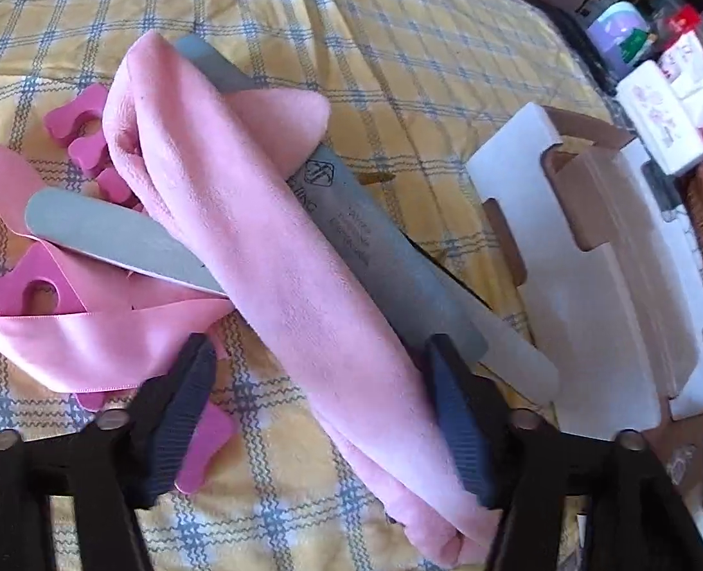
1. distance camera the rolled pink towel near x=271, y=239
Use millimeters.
Approx. 102 millimeters
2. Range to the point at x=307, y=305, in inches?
Approx. 4.0 inches
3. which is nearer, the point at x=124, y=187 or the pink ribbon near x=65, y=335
The pink ribbon near x=65, y=335
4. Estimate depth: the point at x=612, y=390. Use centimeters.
Approx. 15.3 centimeters
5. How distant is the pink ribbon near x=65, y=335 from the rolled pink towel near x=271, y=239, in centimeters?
Approx. 7.2 centimeters
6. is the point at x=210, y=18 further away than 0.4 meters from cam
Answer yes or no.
No
